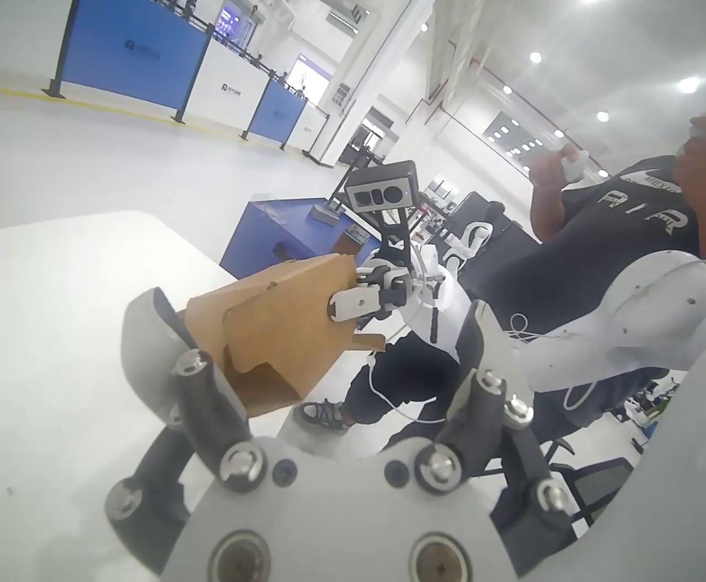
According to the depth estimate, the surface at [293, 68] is 5.64 m from the camera.
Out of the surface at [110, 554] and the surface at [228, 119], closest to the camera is the surface at [110, 554].
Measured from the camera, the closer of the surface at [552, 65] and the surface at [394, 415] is the surface at [394, 415].
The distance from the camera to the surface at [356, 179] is 0.26 m.
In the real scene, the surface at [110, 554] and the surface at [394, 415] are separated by 1.61 m, point to point.
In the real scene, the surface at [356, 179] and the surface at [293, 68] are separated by 7.33 m, point to point.
